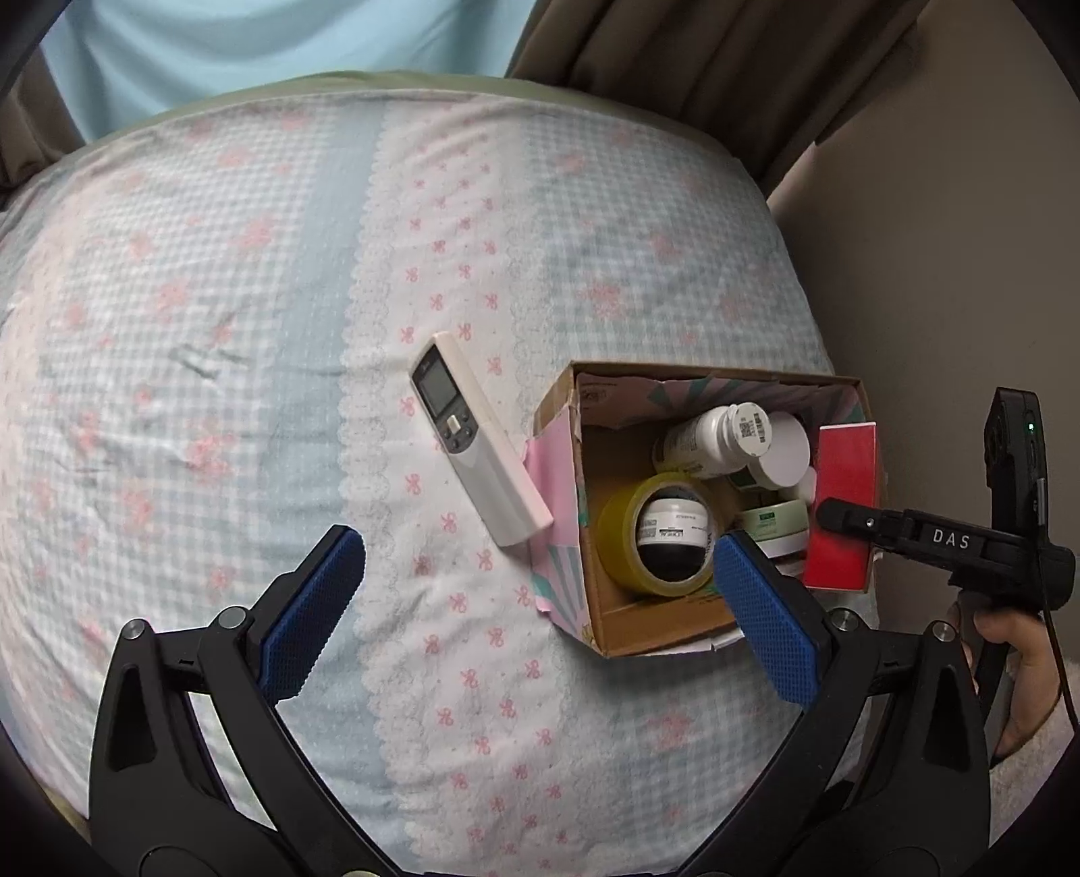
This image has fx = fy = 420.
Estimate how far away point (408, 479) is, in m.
0.296
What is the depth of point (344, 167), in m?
0.364
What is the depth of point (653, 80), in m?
0.542
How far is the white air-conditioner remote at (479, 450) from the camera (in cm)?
29.8
